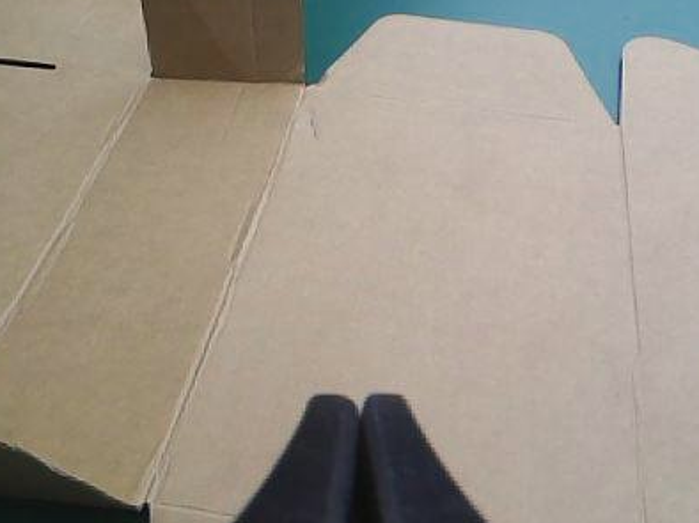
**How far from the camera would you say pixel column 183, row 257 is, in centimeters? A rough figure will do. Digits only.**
42

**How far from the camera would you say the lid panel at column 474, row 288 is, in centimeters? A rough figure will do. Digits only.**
41

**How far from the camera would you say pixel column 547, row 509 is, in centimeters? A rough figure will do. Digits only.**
33

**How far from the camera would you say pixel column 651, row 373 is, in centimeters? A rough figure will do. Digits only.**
37

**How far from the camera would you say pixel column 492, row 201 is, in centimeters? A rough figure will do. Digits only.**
45

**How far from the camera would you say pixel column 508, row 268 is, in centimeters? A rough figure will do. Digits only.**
42

